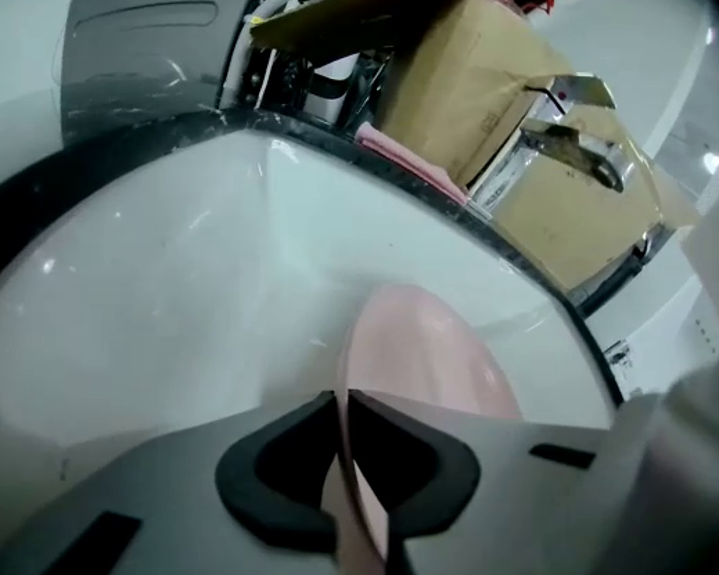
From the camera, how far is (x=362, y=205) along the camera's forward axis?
16.2 cm

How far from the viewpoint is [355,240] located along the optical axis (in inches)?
7.21

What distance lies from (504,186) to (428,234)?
11.4 cm

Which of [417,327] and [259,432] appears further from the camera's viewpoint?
[417,327]

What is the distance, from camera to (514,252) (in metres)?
0.20

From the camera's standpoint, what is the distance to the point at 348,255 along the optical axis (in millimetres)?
191

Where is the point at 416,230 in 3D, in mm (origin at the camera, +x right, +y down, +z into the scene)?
(50, -50, 179)

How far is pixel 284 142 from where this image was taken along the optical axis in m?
0.12

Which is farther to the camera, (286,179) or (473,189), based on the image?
(473,189)

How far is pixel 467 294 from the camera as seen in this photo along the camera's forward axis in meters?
0.23

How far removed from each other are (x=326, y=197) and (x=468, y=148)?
199mm

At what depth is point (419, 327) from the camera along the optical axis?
0.646ft

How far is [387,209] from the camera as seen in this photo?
16.6 cm

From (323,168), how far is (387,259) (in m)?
0.10

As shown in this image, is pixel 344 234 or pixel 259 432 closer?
pixel 259 432

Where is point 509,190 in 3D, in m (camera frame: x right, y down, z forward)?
(0.167, -0.105, 0.196)

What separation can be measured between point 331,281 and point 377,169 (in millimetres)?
111
